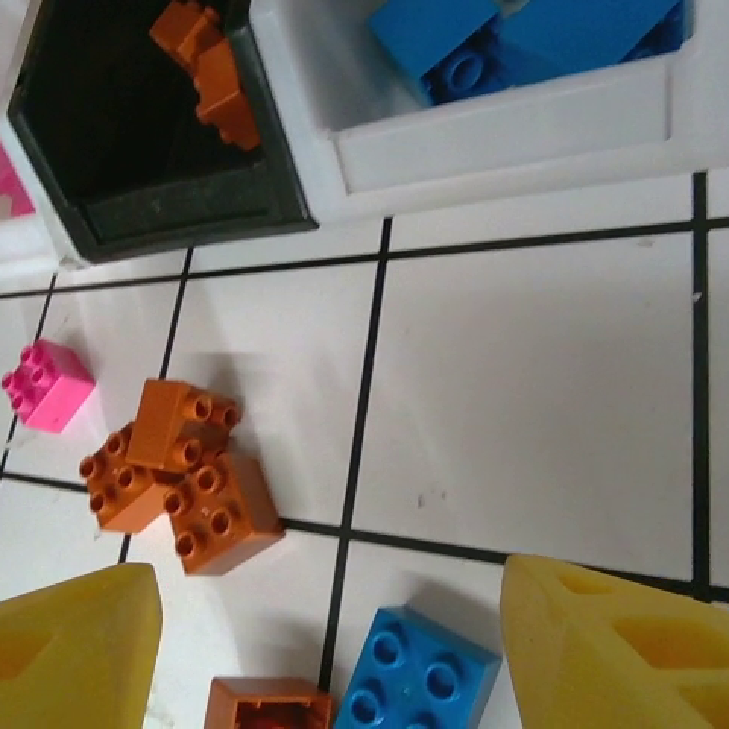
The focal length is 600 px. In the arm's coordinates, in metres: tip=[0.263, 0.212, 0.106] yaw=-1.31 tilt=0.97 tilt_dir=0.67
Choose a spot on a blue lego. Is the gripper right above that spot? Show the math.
Blue lego: at (421, 676)
Going straight down, the gripper lands at: (497, 601)
Offset right in the image ≈ -0.016 m
Offset up in the image ≈ -0.017 m
Image right, in the arm's axes = (cos(yaw), sin(yaw)) = (cos(-1.31), sin(-1.31)) = (0.258, -0.966)
Image up, in the arm's axes = (-sin(yaw), cos(yaw)) = (0.966, 0.258)
Move = offset right × image right + offset up × image up = -0.016 × (0.258, -0.966) + (-0.017) × (0.966, 0.258) = (-0.021, 0.011) m
New position = tip + move = (0.263, 0.212) + (-0.021, 0.011) = (0.242, 0.223) m
Length of the move = √((-0.021)² + 0.011²) = 0.024 m
Lined up (within 0.02 m)? 0.024 ≥ 0.02, so no
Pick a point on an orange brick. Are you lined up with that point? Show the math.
Orange brick: at (225, 520)
Going straight down, the gripper lands at: (497, 601)
Offset right in the image ≈ -0.081 m
Offset up in the image ≈ 0.028 m
Image right, in the arm's axes = (cos(yaw), sin(yaw)) = (cos(-1.31), sin(-1.31)) = (0.258, -0.966)
Image up, in the arm's axes = (-sin(yaw), cos(yaw)) = (0.966, 0.258)
Move = offset right × image right + offset up × image up = -0.081 × (0.258, -0.966) + 0.028 × (0.966, 0.258) = (0.006, 0.085) m
New position = tip + move = (0.263, 0.212) + (0.006, 0.085) = (0.269, 0.297) m
Length of the move = √(0.006² + 0.085²) = 0.085 m
Lined up (within 0.02 m)? 0.085 ≥ 0.02, so no
